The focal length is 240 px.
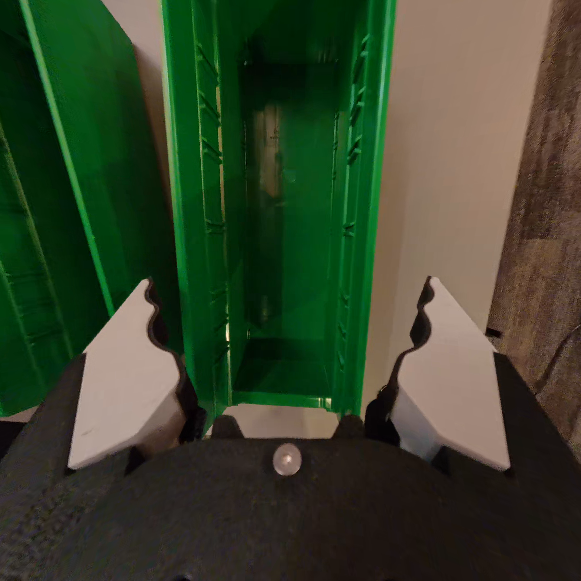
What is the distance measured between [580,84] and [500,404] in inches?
59.63

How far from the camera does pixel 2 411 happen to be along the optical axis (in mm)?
164

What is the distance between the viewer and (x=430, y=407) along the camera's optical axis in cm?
6.3

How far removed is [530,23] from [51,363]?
45.3 cm

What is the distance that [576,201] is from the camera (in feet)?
3.201

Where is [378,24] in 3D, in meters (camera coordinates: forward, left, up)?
(0.113, -0.041, 0.123)

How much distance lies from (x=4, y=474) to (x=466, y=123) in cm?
30.5

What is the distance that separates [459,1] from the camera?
0.182 metres

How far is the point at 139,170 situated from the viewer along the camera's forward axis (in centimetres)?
18.7

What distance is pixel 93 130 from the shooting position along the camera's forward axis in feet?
0.465

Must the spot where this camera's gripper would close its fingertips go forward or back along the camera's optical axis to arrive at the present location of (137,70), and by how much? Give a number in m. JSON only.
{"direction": "forward", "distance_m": 0.050}

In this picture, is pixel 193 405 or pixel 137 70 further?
pixel 137 70

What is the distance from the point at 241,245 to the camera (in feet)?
0.674

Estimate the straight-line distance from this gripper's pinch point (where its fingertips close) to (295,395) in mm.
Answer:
109

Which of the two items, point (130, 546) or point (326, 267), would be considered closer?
point (130, 546)

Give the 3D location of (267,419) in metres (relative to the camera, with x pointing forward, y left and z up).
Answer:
(0.274, 0.026, -0.145)

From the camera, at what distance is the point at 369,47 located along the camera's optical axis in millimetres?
123

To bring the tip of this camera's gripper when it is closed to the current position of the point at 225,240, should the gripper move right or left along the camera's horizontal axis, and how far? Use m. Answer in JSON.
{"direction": "left", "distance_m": 0.047}

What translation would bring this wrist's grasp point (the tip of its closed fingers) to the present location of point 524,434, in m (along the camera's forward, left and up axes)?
(-0.095, -0.055, -0.049)

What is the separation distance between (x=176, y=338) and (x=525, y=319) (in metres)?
1.453

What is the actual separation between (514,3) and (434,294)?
249mm

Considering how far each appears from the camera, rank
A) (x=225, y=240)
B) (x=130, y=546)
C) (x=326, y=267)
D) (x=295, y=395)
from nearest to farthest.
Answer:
(x=130, y=546), (x=225, y=240), (x=295, y=395), (x=326, y=267)

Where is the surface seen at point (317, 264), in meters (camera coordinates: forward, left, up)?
(0.219, -0.024, 0.024)

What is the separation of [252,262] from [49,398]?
0.170m

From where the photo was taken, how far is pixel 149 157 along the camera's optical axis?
20.6cm

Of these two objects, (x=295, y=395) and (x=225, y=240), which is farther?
(x=295, y=395)

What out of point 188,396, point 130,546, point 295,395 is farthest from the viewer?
point 295,395
